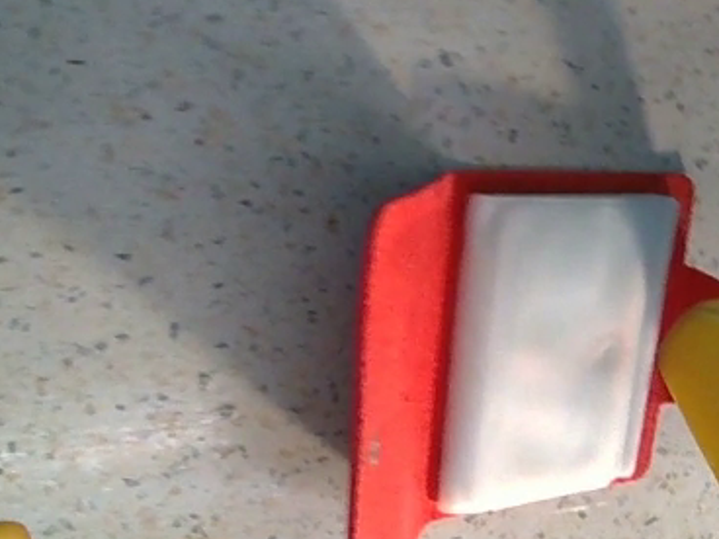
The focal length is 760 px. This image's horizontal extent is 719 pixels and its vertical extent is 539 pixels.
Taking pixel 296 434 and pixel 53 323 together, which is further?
pixel 296 434

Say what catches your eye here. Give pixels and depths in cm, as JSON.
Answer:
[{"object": "card holder", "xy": [549, 338], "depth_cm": 22.3}]

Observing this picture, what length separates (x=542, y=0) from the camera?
0.20 metres

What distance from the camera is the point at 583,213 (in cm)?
22.0

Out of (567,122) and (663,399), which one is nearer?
(567,122)

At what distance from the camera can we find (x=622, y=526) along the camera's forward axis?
0.873 feet

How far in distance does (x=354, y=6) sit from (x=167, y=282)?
0.264 feet

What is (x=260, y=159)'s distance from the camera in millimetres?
187

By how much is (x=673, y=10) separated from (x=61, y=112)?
16.9 cm

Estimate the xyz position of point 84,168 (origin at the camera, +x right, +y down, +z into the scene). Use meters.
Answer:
(-0.061, -0.022, 0.173)

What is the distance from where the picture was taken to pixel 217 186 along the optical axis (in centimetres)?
18.5

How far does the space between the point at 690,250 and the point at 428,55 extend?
0.377 ft

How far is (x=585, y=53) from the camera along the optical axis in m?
0.21

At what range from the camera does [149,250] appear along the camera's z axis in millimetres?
182

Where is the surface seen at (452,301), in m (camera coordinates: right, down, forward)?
(0.026, 0.009, 0.213)

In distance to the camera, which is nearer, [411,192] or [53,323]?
[53,323]

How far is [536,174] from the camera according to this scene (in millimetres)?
211

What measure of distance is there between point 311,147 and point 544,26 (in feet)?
0.24
